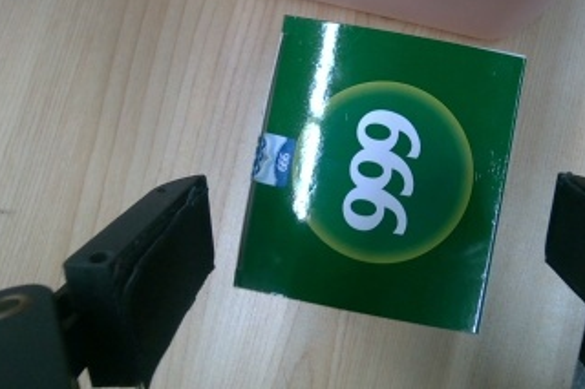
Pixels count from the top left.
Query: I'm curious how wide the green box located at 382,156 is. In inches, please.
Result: 2.9 in
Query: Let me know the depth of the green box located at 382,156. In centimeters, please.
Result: 11.9 cm
